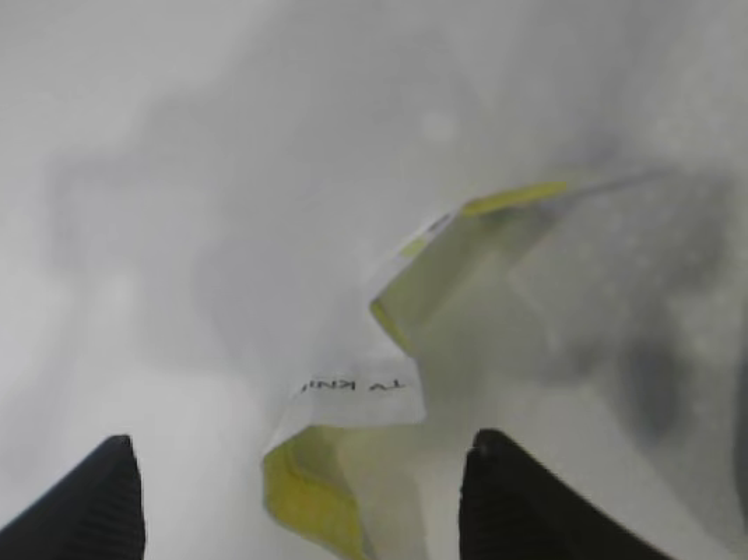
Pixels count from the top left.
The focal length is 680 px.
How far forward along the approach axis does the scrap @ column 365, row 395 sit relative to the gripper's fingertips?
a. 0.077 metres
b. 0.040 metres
b.
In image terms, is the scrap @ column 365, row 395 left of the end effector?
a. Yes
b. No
b.
